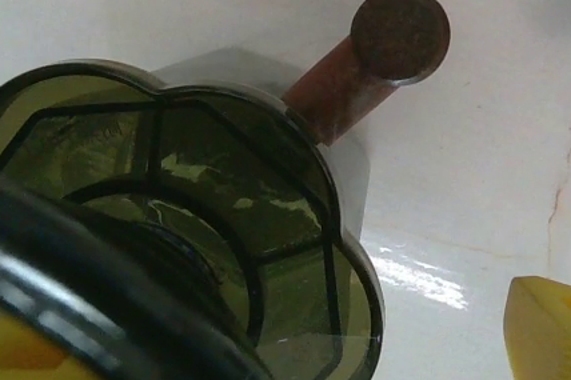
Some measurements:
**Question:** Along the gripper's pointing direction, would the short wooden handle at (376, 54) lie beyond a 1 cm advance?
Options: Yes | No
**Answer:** Yes

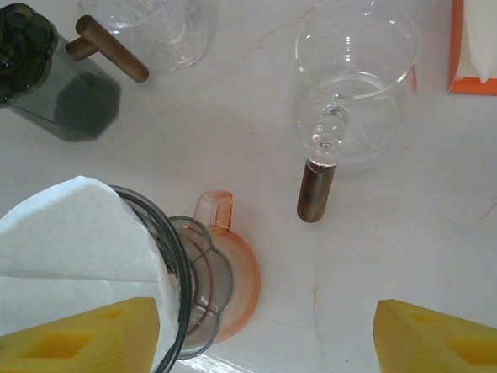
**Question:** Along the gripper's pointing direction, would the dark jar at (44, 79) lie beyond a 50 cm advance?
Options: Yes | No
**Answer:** No

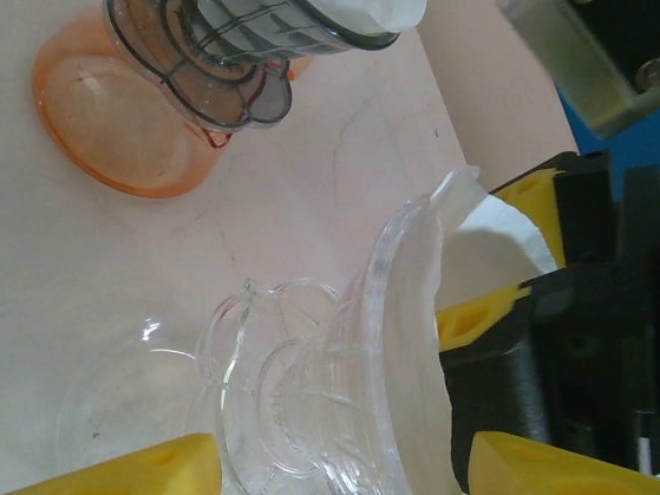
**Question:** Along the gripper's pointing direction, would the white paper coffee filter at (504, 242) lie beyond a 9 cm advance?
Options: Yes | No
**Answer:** No

